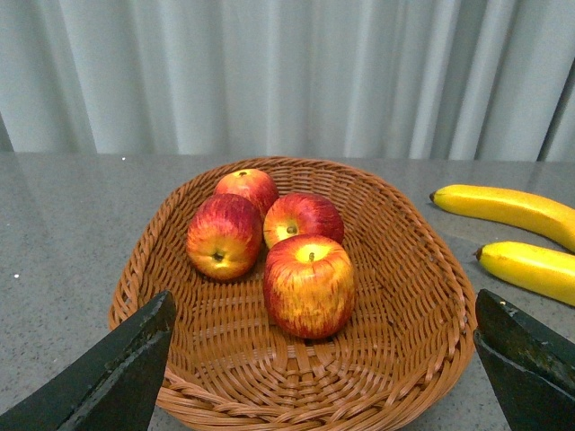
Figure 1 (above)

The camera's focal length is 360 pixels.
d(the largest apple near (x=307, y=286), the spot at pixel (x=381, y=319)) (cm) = 8
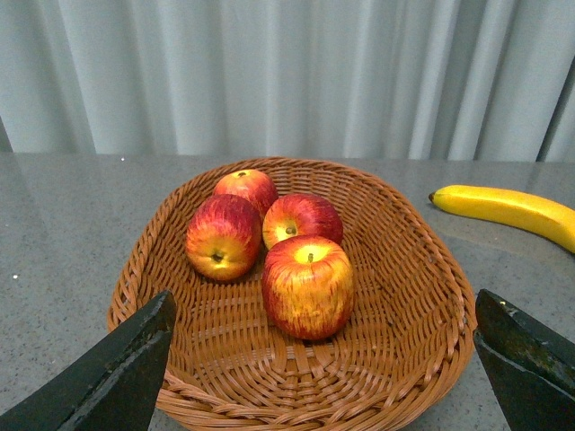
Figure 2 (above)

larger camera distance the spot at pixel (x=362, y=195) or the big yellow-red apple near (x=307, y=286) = spot at pixel (x=362, y=195)
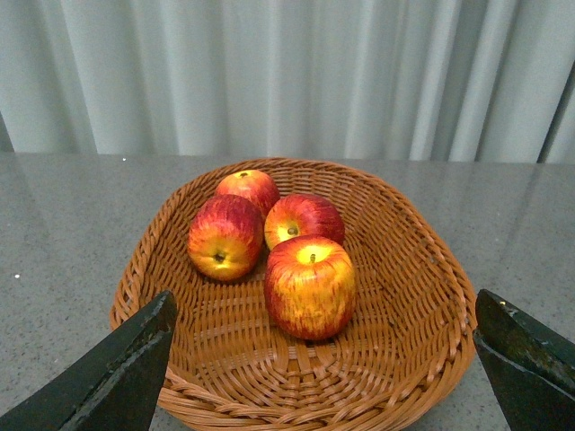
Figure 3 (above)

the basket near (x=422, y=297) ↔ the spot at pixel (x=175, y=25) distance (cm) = 52
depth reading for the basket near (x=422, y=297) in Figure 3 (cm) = 27
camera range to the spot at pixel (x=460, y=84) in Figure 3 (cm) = 61
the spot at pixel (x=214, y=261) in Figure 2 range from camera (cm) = 30
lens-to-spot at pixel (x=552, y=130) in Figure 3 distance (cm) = 63
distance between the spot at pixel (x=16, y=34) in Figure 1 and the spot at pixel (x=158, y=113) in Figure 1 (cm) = 24
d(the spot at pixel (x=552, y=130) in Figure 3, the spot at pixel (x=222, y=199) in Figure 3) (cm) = 63
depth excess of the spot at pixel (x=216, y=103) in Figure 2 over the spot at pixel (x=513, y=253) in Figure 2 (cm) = 23
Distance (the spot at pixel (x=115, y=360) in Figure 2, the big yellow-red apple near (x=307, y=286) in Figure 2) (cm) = 17
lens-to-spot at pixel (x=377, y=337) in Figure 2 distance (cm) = 27
